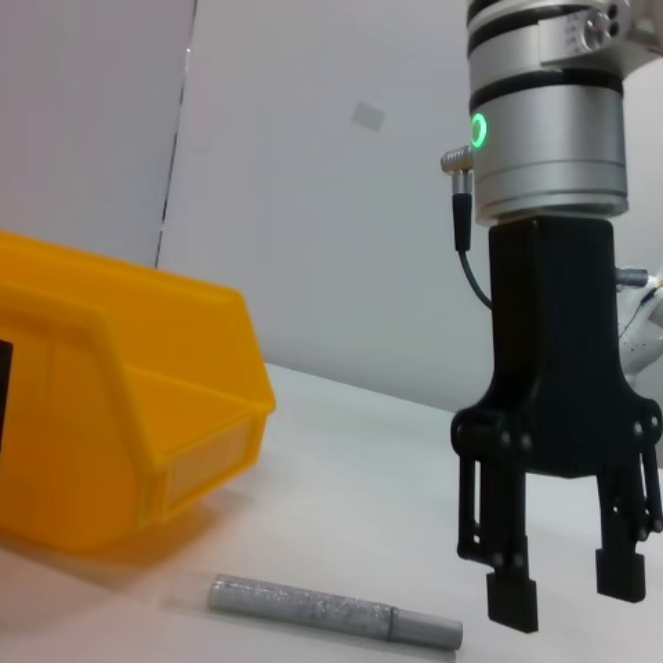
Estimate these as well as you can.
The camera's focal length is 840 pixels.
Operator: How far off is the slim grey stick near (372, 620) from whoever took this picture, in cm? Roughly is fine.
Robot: 37
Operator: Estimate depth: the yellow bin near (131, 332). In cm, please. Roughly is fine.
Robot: 50
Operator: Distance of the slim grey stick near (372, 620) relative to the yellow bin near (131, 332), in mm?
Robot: 229
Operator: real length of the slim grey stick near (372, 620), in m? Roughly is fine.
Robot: 0.11
